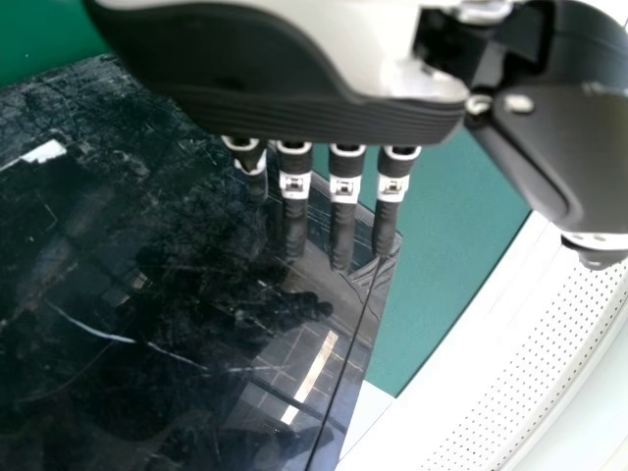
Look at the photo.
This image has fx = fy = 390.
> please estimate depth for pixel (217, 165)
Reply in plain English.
The scene depth at pixel (217, 165) is 25cm.
